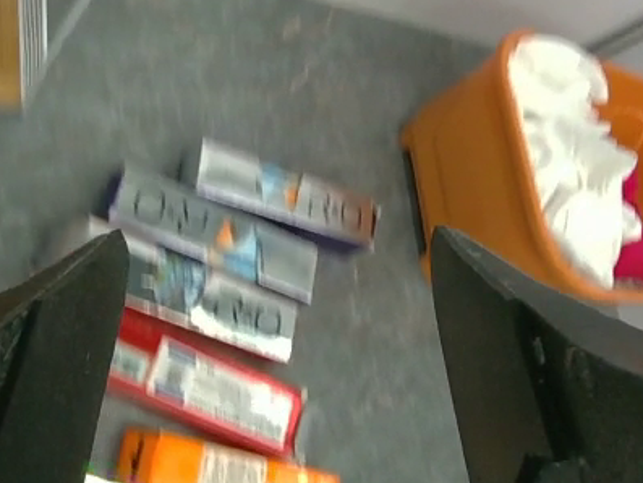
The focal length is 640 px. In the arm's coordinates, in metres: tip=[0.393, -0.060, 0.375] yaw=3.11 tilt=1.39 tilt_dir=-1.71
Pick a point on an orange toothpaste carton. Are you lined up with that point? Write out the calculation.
Orange toothpaste carton: pixel (169, 464)
Where the gripper would land if lowered vertically: (3, 407)
Error right in the image ≈ 0.111 m
Error up in the image ≈ -0.033 m
Image right, in the arm's axes = (cos(yaw), sin(yaw)) = (cos(3.11), sin(3.11)) = (-1.000, 0.032)
Image up, in the arm's axes = (-sin(yaw), cos(yaw)) = (-0.032, -1.000)
Move = error right × image right + error up × image up = 0.111 × (-1.000, 0.032) + (-0.033) × (-0.032, -1.000) = (-0.110, 0.037) m
Target = tip + move = (0.393, -0.060) + (-0.110, 0.037) = (0.283, -0.023) m
Distance to move = √((-0.110)² + 0.037²) = 0.116 m
Lined up (within 0.02 m)? 0.116 ≥ 0.02, so no
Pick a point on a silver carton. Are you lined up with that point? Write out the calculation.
Silver carton: pixel (151, 205)
Where the gripper would land if lowered vertically: (3, 407)
Error right in the image ≈ 0.073 m
Error up in the image ≈ 0.149 m
Image right, in the arm's axes = (cos(yaw), sin(yaw)) = (cos(3.11), sin(3.11)) = (-1.000, 0.032)
Image up, in the arm's axes = (-sin(yaw), cos(yaw)) = (-0.032, -1.000)
Move = error right × image right + error up × image up = 0.073 × (-1.000, 0.032) + 0.149 × (-0.032, -1.000) = (-0.078, -0.147) m
Target = tip + move = (0.393, -0.060) + (-0.078, -0.147) = (0.315, -0.207) m
Distance to move = √((-0.078)² + (-0.147)²) = 0.166 m
Lined up (within 0.02 m)? 0.166 ≥ 0.02, so no
